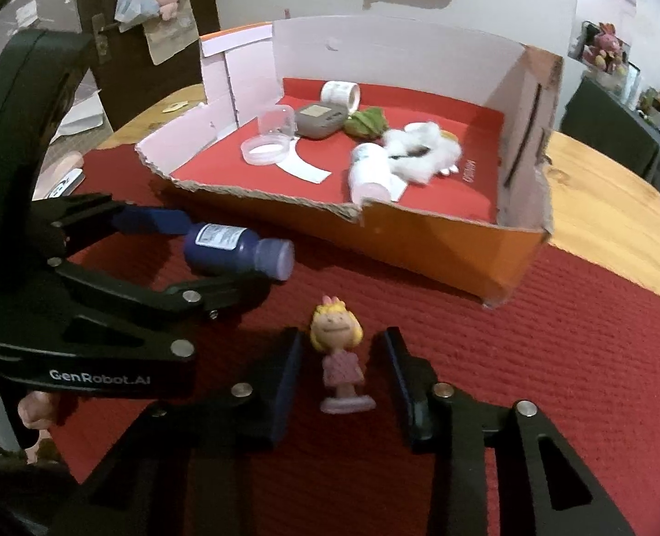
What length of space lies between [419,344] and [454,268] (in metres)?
0.038

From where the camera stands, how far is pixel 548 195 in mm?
98

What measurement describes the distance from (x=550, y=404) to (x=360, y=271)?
0.402 ft

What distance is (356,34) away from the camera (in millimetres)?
217

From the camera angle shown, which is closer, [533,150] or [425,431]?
[425,431]

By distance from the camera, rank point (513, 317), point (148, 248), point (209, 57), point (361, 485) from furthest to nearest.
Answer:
point (209, 57) → point (148, 248) → point (513, 317) → point (361, 485)

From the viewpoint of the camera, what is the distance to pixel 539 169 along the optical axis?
11.7 cm

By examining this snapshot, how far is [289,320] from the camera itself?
0.441 ft

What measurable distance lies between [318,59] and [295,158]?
0.152 meters

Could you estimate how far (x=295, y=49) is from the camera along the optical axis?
0.253 m

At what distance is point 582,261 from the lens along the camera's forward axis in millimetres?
138

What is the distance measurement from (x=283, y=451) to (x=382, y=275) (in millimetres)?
98

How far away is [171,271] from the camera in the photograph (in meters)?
0.159

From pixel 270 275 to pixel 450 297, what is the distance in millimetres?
90

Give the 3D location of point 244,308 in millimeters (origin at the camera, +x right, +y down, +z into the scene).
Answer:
(-44, 21, 140)

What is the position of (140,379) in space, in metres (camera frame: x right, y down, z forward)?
(-0.054, 0.032, 0.063)

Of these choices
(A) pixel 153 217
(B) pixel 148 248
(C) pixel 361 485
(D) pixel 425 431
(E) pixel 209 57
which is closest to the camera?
(D) pixel 425 431

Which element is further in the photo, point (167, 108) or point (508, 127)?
point (167, 108)

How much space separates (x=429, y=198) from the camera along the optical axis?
17.0 centimetres

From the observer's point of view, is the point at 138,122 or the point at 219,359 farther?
the point at 138,122

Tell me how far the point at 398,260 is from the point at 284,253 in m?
0.056

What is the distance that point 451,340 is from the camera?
0.396ft

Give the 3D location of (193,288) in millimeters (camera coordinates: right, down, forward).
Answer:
(-53, 8, 101)
